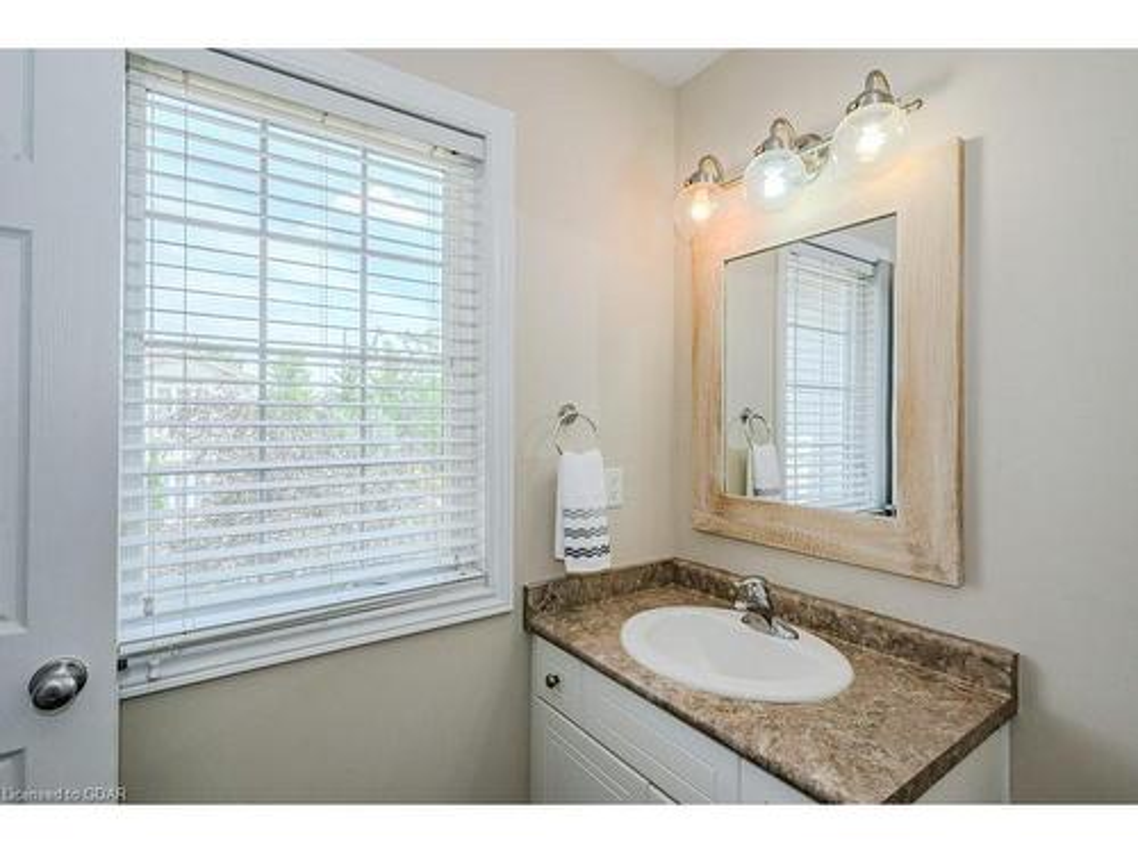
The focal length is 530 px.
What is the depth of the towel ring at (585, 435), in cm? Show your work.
Endpoints: (571, 402), (571, 451)
Physical size ≈ 13.1 cm
Size in pixels = 451 - 402 = 49 px
Distance from the camera = focal length · physical size / size in pixels = 530 · 13.1 / 49 = 141.7 cm
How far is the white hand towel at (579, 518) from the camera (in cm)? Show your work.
Endpoints: (579, 451), (583, 572)
Physical size ≈ 30.6 cm
Size in pixels = √((583 - 579)² + (572 - 451)²) = 121 px
Distance from the camera = focal length · physical size / size in pixels = 530 · 30.6 / 121 = 134.0 cm
